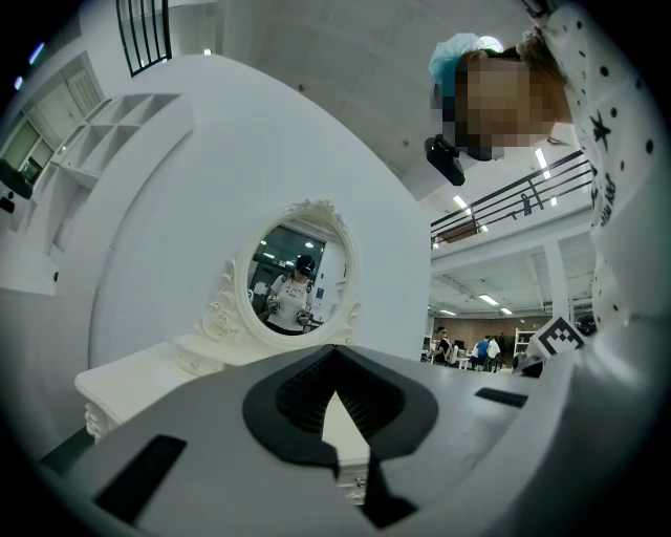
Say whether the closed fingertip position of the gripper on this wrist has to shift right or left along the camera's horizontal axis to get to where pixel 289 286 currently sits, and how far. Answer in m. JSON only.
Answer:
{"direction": "left", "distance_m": 0.206}

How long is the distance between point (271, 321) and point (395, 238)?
2.860 ft

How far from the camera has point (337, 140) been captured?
99.0 cm

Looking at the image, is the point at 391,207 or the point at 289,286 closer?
the point at 289,286

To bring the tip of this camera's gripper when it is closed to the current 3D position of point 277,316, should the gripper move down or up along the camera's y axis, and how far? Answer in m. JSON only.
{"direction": "down", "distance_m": 0.147}

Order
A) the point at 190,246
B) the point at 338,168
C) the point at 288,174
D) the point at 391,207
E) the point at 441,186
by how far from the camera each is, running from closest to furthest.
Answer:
the point at 190,246, the point at 288,174, the point at 338,168, the point at 391,207, the point at 441,186

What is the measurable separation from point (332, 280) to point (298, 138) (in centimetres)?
94.8

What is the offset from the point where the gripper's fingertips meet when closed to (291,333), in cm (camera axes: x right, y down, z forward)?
(-19.2, 22.3, 53.2)

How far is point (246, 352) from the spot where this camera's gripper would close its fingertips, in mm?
591

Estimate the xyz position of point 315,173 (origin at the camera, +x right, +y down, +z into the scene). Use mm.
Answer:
(-115, -559, 844)

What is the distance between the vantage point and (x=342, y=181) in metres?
0.906

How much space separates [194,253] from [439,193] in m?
6.227

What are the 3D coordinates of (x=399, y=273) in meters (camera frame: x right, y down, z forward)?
(0.407, 0.027, 0.949)

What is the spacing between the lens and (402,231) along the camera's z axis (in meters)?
1.039

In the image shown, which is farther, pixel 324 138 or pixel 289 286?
pixel 324 138

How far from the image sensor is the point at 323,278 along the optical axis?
29.68 inches

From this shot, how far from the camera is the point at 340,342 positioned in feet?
2.244

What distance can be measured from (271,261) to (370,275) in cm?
51.0

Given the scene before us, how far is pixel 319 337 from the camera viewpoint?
0.656m

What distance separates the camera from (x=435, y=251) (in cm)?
334.7

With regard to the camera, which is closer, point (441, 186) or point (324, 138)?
point (324, 138)

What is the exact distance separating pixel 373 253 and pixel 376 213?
282 millimetres

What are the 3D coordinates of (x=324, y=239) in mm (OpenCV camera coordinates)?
(-52, -147, 787)

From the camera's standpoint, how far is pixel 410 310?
36.92 inches

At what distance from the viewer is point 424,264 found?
3.582 ft

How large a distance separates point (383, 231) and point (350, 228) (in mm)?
238

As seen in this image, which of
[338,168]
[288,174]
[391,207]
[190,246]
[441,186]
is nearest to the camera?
[190,246]
